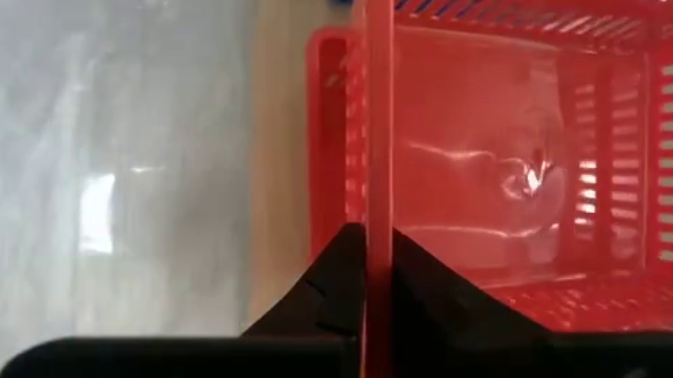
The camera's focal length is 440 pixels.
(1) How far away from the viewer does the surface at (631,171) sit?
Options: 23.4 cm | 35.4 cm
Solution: 23.4 cm
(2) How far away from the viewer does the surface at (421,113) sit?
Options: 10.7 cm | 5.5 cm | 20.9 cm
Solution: 20.9 cm
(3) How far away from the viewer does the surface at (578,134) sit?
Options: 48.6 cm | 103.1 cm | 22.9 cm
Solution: 22.9 cm
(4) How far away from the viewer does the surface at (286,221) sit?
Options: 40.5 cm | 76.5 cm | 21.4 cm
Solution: 21.4 cm
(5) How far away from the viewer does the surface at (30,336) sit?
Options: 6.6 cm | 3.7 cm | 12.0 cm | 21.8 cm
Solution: 21.8 cm
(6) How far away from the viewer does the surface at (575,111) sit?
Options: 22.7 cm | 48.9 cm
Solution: 22.7 cm
